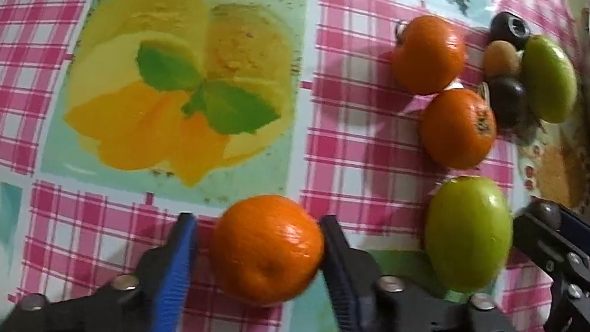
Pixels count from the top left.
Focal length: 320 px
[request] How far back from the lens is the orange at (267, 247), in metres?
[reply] It's roughly 0.095 m from the lens.
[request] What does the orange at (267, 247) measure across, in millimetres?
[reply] Probably around 36 mm.
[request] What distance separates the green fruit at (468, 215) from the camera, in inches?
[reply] The camera is 3.9 in from the green fruit at (468, 215).
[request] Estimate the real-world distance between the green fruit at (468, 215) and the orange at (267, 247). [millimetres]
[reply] About 77 mm apart.
